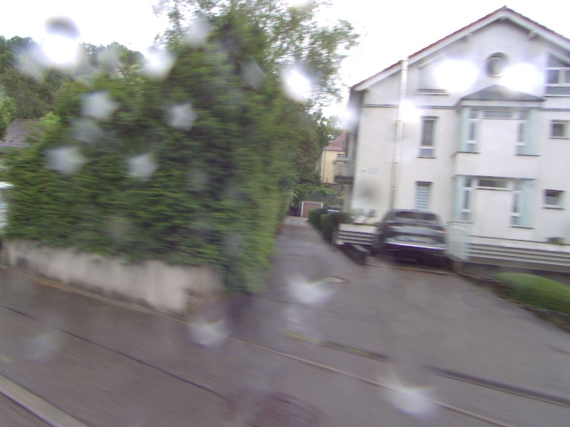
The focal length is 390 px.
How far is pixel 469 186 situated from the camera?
1713 cm

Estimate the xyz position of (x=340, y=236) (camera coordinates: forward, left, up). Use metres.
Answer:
(16.54, -2.26, -0.95)

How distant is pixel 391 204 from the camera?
17.4 m

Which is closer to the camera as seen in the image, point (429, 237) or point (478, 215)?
point (429, 237)

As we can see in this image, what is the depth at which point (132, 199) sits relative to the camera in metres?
5.50

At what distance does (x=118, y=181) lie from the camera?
5644 millimetres

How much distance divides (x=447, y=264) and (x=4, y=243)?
11.2m

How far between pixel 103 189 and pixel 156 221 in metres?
1.17

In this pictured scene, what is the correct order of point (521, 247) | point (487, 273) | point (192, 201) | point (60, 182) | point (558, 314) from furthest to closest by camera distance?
1. point (521, 247)
2. point (487, 273)
3. point (558, 314)
4. point (60, 182)
5. point (192, 201)

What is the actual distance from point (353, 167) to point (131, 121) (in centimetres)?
1626

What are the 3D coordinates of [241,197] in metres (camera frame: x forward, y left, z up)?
(6.31, 0.71, 0.25)

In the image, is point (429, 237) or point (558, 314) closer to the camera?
point (558, 314)

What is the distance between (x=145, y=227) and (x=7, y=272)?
3030mm

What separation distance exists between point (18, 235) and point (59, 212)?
4.74 feet

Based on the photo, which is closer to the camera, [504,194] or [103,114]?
[103,114]

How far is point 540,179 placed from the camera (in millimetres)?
16778

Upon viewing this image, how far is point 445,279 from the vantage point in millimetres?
9798

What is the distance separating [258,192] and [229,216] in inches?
37.9

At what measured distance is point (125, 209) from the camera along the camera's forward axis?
5.62 m

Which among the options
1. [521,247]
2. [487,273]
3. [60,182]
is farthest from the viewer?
[521,247]

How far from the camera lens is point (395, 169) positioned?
17.0m

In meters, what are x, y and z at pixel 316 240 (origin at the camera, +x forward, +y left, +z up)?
(19.32, -1.51, -1.30)

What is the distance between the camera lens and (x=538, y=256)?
15.5m
